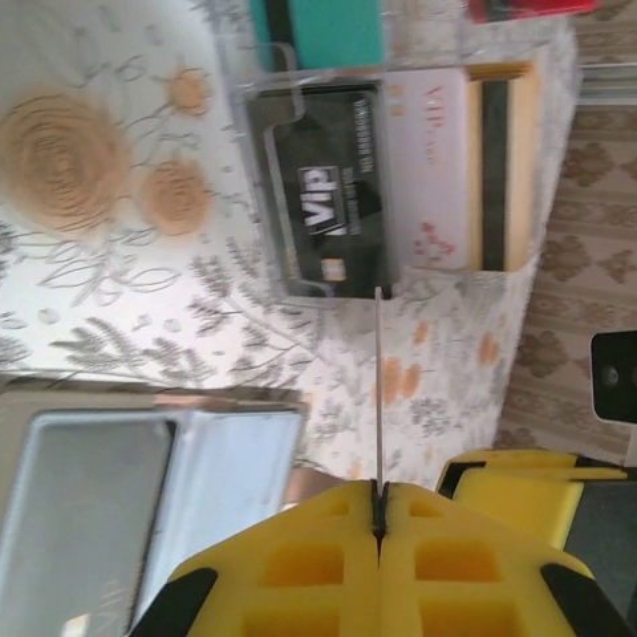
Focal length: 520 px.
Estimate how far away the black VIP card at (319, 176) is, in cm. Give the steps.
Physical size ≈ 8.5 cm
Opposite edges: (313, 87), (328, 286)
Size in the image = √((328 − 313)² + (286 − 87)²) = 200 px
Depth = focal length × physical size / size in the image = 520 × 8.5 / 200 = 22.1 cm
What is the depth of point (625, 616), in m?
0.167
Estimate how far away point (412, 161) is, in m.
0.219
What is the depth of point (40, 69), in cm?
14.4
